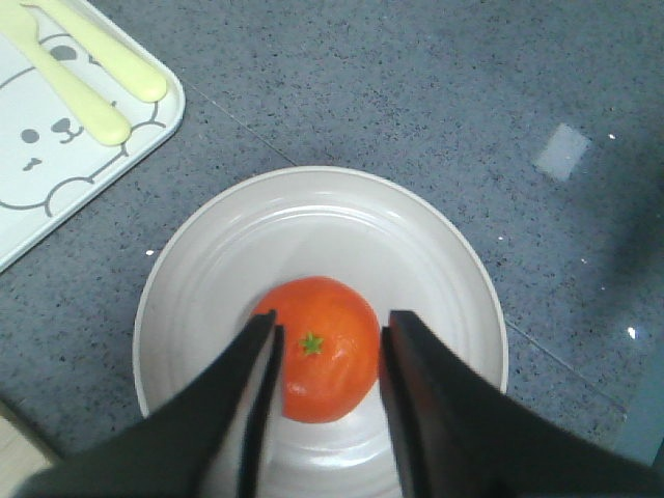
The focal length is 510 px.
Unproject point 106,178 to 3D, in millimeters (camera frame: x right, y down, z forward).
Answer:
(-130, -27, 294)

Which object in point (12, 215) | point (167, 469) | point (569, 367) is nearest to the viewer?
point (167, 469)

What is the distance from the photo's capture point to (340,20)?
1.256 ft

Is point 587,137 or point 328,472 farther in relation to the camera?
point 587,137

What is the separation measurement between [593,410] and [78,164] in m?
0.339

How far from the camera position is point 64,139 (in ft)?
1.013

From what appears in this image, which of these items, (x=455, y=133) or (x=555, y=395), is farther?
(x=455, y=133)

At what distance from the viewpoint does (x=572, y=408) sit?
30.2 centimetres

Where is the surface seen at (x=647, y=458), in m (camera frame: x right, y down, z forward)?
(0.184, 0.135, 0.298)

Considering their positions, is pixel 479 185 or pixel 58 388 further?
pixel 479 185

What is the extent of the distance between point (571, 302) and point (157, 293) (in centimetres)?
25.3

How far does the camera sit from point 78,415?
0.851ft

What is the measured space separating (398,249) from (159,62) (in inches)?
7.59

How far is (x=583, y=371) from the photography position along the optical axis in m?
0.311

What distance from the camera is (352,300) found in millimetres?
251

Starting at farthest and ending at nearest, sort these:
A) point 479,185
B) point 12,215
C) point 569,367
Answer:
1. point 479,185
2. point 569,367
3. point 12,215

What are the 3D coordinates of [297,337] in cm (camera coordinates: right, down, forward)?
(-1.6, 5.2, 23.5)

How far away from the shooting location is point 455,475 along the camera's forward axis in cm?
7.1

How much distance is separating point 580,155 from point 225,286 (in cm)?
26.8

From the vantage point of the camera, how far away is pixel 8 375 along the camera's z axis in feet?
0.856

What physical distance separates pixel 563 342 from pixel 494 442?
0.921 ft

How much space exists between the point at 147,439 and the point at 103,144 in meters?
0.278

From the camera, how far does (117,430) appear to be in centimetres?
26.0
